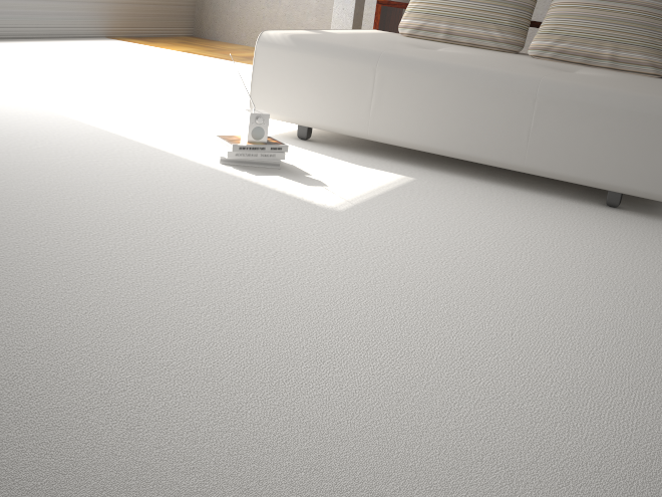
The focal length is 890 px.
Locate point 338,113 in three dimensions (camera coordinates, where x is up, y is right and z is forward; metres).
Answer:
(0.66, 0.04, 4.29)

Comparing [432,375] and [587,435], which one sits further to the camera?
[432,375]

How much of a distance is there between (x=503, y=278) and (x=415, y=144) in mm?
1513

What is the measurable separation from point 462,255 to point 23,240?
137cm

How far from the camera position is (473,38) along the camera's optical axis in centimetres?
517

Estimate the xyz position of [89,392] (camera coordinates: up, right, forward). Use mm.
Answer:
(-278, -471, 1772)

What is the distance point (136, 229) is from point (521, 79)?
1.95 m

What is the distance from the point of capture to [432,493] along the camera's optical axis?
1.58 metres

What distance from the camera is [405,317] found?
7.71ft

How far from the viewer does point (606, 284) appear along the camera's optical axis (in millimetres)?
2834

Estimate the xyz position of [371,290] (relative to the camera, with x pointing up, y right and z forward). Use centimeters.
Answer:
(-12, 11, 251)

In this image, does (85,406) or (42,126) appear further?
(42,126)

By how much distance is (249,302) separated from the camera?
231cm

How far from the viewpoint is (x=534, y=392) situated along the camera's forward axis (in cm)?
202

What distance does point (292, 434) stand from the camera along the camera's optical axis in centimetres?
171

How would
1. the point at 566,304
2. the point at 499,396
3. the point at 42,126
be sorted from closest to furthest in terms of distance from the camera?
the point at 499,396 < the point at 566,304 < the point at 42,126

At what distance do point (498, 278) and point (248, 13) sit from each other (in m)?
6.73

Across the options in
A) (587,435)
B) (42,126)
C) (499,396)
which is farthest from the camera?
(42,126)

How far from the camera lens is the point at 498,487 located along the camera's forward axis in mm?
1627

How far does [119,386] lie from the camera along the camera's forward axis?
5.94ft

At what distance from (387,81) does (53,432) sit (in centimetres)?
285

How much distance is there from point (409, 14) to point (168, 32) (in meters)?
4.13
